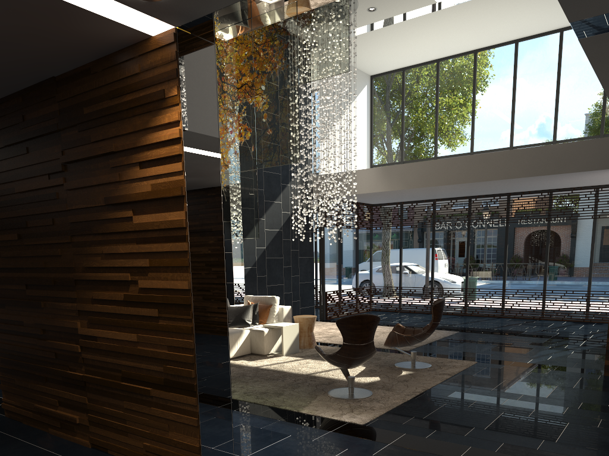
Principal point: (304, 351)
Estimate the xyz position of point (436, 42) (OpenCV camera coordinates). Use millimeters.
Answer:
(2810, -6593, 10939)

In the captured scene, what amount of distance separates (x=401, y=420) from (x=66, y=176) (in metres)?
3.40

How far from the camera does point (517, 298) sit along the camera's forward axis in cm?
1164

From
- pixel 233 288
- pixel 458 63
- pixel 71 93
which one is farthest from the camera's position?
pixel 458 63

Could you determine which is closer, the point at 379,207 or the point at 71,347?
the point at 71,347

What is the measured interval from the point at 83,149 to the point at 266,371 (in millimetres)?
3747

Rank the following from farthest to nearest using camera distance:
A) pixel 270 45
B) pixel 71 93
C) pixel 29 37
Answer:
pixel 270 45 > pixel 71 93 > pixel 29 37

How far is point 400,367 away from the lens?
682cm

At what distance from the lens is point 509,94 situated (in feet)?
36.5

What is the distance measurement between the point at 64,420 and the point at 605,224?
1068 centimetres

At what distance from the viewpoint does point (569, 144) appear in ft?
28.2

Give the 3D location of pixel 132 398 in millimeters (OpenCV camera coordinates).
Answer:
(-1255, 344, 3737)

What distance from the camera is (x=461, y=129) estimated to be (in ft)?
38.8

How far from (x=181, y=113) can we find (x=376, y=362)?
4.81 meters

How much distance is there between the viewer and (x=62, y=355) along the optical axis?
420cm

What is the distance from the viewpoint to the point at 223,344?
3.47m

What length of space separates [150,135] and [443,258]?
1040 cm

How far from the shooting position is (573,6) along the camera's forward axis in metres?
2.76

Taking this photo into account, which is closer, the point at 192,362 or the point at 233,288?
the point at 192,362

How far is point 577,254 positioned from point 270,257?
21.2 feet

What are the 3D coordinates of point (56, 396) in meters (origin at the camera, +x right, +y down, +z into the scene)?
(-2.13, 0.39, 4.39)

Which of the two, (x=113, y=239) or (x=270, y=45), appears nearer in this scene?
(x=113, y=239)

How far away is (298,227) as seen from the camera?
10.0 m
